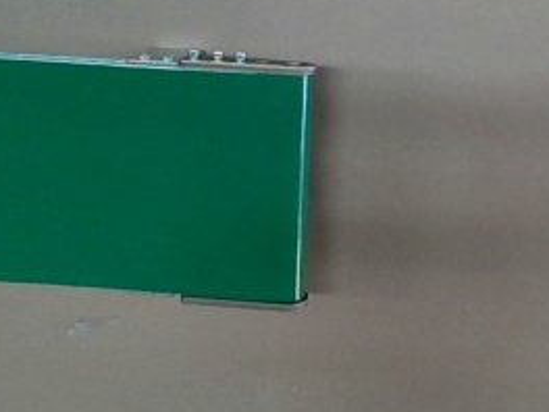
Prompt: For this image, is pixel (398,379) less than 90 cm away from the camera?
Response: yep

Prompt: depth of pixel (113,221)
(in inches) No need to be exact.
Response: 21 in

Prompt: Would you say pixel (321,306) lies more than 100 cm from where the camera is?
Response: nope

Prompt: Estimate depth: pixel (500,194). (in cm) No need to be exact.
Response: 55 cm

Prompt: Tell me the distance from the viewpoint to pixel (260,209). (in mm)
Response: 518 mm

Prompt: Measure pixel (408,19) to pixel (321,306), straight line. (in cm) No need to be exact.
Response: 22 cm

